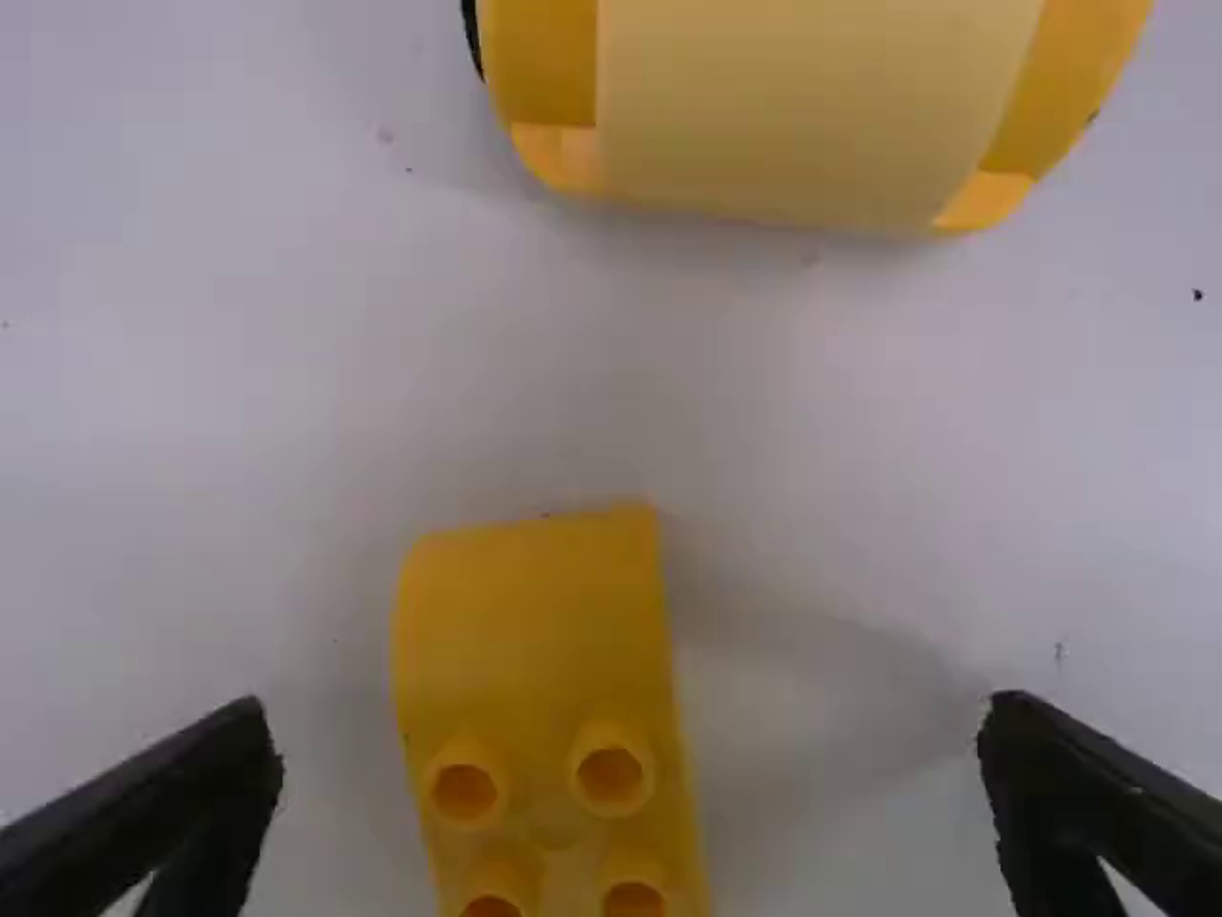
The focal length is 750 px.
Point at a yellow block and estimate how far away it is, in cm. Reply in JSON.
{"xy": [531, 640], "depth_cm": 8.3}
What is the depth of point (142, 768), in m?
0.07
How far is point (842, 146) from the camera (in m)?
0.06
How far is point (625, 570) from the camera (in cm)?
8.6
